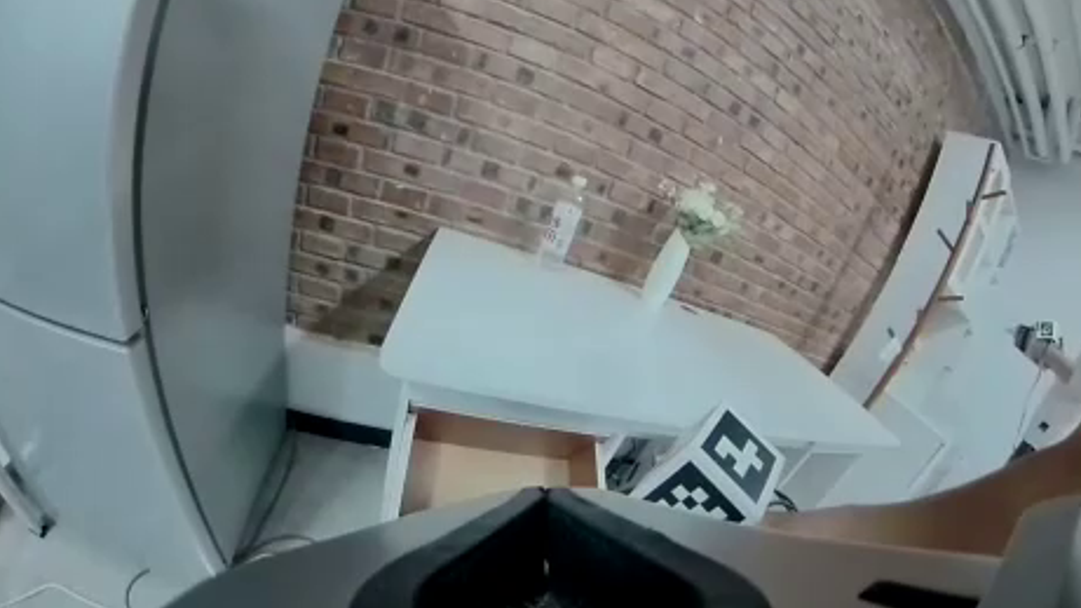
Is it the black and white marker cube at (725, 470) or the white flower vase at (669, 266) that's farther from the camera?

The white flower vase

